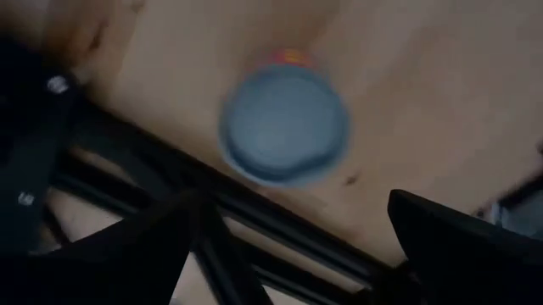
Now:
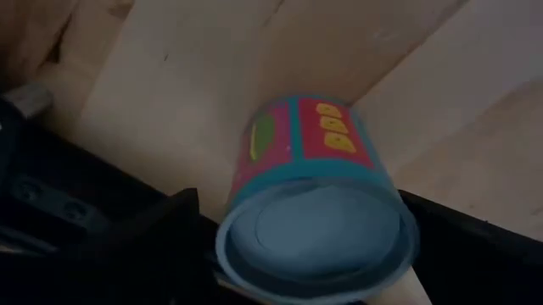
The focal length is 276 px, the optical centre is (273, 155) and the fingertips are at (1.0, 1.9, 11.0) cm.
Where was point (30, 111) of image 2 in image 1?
[82, 79]
